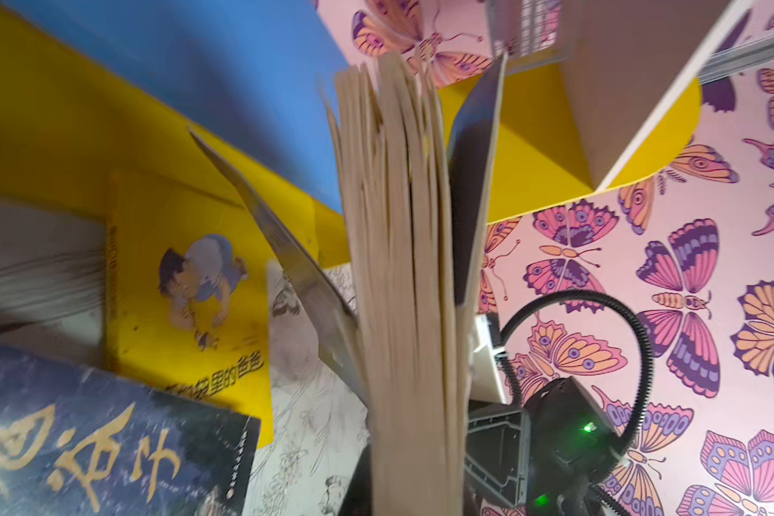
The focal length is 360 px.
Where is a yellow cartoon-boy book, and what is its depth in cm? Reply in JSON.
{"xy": [189, 248], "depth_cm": 29.4}
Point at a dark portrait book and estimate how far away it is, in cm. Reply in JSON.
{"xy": [82, 474], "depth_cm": 18.3}
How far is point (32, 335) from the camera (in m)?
0.202
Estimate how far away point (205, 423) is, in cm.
25.3
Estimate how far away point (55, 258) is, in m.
0.221
